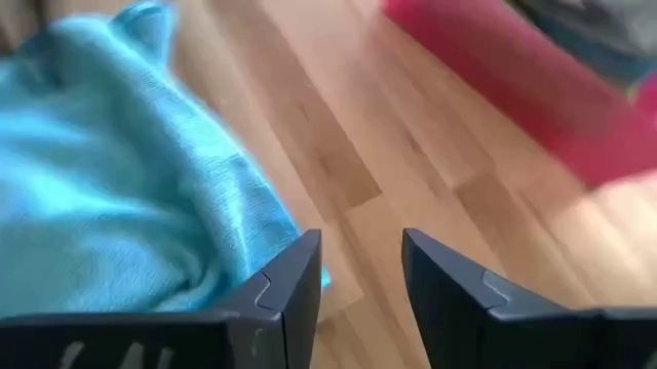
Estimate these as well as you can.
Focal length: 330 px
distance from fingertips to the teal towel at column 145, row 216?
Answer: 137 mm.
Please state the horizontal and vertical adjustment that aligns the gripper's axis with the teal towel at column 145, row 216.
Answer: 115 mm left; 26 mm down.
